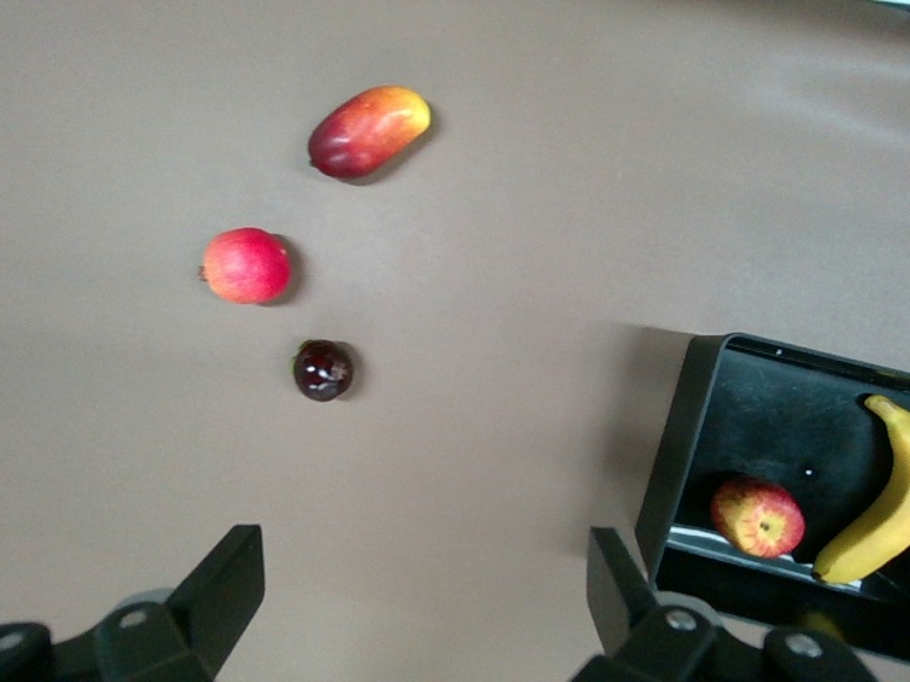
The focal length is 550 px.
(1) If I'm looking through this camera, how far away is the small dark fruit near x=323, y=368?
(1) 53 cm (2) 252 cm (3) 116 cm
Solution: (1) 53 cm
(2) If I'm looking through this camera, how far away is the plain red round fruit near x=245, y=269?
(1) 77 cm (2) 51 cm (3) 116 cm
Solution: (2) 51 cm
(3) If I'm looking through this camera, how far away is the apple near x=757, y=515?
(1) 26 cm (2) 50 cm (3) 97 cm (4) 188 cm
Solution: (2) 50 cm
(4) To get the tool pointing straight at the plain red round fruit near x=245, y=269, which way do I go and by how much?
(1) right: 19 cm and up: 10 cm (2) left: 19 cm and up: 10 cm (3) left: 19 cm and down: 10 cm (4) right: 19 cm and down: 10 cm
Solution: (2) left: 19 cm and up: 10 cm
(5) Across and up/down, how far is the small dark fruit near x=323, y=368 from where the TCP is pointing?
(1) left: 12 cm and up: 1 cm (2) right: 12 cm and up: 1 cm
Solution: (1) left: 12 cm and up: 1 cm
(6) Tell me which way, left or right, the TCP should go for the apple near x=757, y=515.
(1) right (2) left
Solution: (1) right
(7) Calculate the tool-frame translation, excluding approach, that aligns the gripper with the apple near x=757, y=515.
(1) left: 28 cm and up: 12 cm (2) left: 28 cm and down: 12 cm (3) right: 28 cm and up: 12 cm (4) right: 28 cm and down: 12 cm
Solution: (4) right: 28 cm and down: 12 cm
